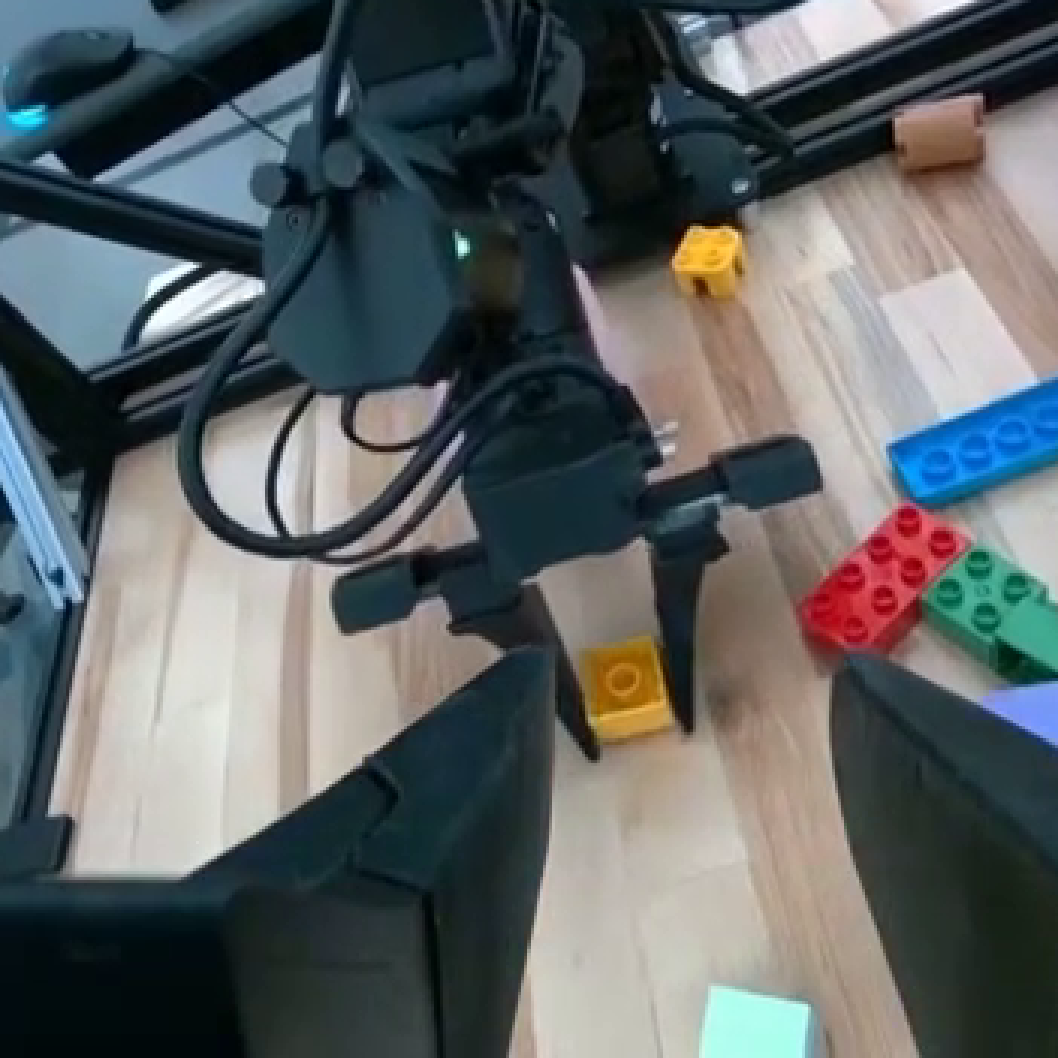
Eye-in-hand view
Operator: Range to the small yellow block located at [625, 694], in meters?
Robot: about 0.374 meters
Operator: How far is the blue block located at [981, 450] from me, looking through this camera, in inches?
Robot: about 15.8 inches
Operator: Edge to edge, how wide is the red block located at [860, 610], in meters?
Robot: about 0.035 meters
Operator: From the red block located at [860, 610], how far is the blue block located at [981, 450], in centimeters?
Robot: about 9.2 centimeters
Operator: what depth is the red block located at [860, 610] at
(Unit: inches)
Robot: about 14.5 inches
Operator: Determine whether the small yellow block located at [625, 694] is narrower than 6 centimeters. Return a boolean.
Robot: true
